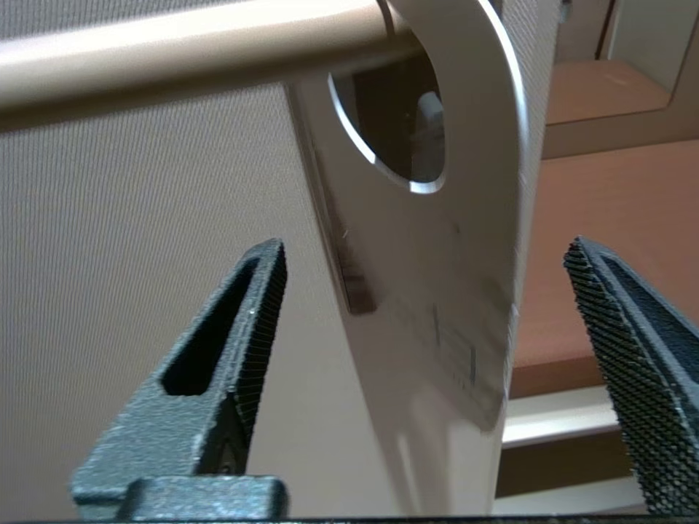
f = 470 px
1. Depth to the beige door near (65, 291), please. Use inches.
about 9.0 inches
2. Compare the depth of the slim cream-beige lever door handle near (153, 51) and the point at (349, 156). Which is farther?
the point at (349, 156)
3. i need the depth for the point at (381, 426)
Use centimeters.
about 34.5 centimeters
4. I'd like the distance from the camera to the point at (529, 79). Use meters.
about 0.180 meters
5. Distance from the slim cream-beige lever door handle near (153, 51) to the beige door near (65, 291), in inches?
about 6.2 inches
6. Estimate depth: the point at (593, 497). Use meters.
about 0.855 meters
